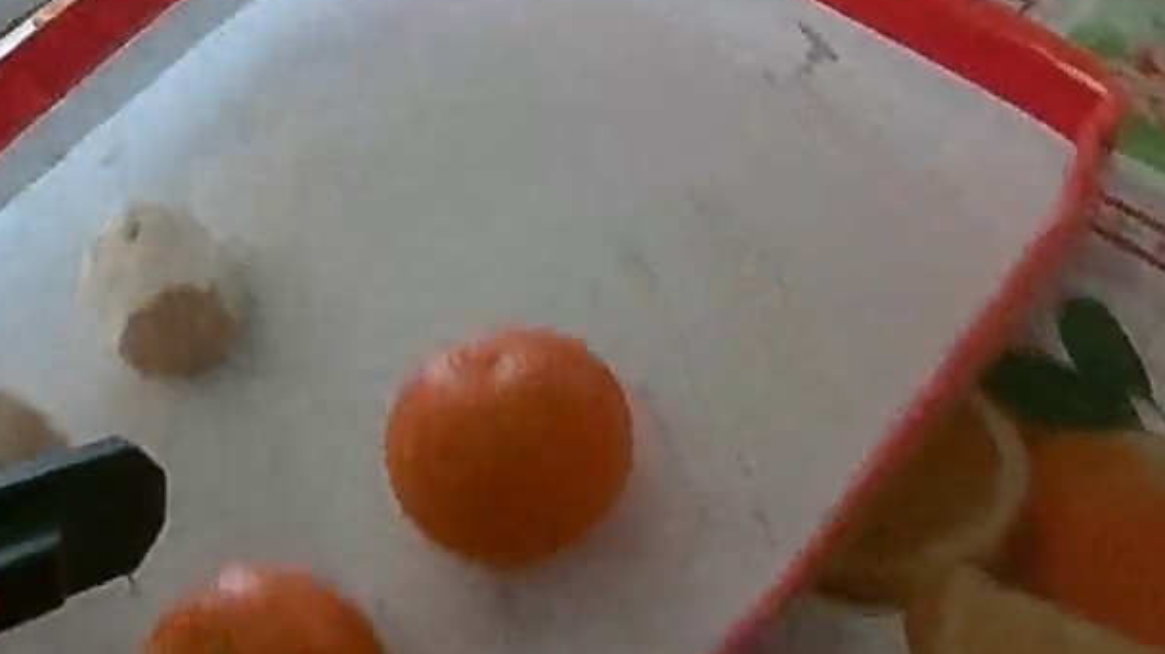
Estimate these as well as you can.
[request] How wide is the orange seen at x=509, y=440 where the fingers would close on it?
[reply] 3.5 centimeters
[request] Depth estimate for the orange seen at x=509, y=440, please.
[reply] 16.1 centimeters
